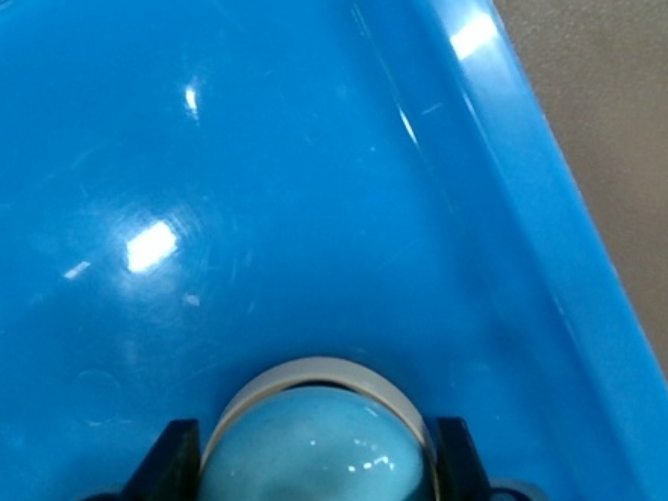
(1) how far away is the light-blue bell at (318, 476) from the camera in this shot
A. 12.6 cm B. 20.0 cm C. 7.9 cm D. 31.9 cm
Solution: A. 12.6 cm
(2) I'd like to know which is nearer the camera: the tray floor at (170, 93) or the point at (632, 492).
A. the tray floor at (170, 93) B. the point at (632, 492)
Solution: B. the point at (632, 492)
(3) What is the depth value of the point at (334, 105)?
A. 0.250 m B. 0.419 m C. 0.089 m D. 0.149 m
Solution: D. 0.149 m
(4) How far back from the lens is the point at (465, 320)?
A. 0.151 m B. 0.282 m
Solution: A. 0.151 m
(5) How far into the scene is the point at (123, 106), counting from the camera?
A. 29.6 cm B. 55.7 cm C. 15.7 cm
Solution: C. 15.7 cm
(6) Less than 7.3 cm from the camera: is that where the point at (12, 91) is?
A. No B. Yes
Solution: A. No
